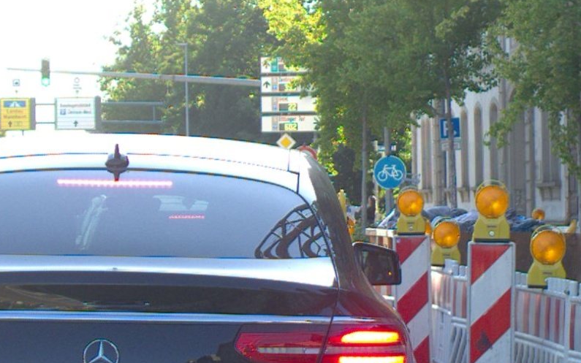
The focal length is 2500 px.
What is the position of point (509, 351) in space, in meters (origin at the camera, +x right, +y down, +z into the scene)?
(1.35, 1.04, 15.43)

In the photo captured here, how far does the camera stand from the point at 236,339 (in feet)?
22.9

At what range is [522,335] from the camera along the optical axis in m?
15.3

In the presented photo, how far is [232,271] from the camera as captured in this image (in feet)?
23.9

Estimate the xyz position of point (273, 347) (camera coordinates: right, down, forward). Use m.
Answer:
(-0.05, 0.47, 7.12)

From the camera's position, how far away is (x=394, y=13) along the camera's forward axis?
4355cm

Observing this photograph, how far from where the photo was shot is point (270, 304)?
23.1 feet

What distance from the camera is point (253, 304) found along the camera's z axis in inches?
278

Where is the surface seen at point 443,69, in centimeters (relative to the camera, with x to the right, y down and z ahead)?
(263, -192, 4305)

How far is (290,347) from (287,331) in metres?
0.05

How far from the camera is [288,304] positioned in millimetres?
7061

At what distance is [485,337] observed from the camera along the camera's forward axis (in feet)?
57.4

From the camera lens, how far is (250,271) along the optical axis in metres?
7.28
